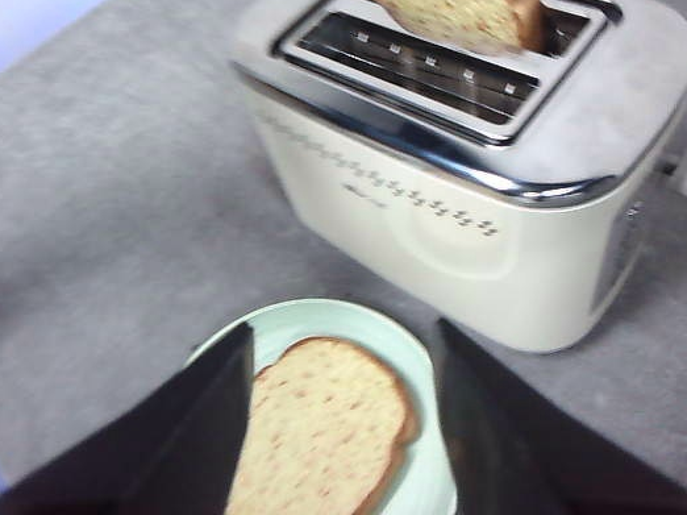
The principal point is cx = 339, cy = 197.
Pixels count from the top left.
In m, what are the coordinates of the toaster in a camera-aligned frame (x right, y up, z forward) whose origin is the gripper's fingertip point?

(0.066, 0.037, 0.145)

